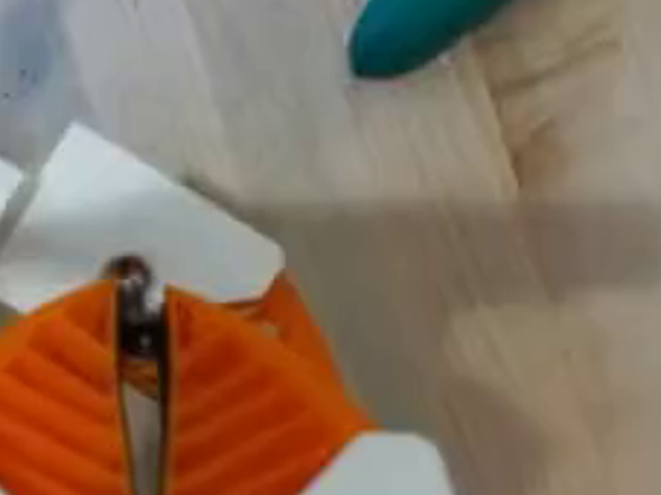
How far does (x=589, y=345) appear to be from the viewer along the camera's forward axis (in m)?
0.400

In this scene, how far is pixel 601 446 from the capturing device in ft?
1.316

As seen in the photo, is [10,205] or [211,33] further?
[211,33]

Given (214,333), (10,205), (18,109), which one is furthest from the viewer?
(18,109)

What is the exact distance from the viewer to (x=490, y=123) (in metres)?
0.399

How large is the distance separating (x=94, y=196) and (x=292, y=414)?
91 mm

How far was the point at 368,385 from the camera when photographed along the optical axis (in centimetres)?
39.9

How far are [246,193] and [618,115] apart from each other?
0.132 metres

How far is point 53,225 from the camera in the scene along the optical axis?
213 millimetres

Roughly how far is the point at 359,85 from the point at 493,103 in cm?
4.7

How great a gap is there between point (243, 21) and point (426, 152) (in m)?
0.082

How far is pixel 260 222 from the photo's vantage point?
1.303 feet

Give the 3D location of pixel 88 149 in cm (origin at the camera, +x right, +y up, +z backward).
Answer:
(-5.0, 2.0, -21.7)

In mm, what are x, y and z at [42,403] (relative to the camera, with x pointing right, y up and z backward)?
(-39, -21, -139)

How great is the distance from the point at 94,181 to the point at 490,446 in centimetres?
22.9

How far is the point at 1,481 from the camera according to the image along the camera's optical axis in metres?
0.124

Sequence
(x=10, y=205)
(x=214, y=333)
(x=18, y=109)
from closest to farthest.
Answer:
(x=214, y=333)
(x=10, y=205)
(x=18, y=109)

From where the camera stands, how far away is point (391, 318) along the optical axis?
39.8 cm

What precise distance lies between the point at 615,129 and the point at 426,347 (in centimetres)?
10.0

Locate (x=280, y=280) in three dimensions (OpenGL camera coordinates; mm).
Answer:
(-11, -7, -234)

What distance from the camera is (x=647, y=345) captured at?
1.315 feet

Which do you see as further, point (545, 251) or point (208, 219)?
point (545, 251)

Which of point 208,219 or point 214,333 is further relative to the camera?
point 208,219
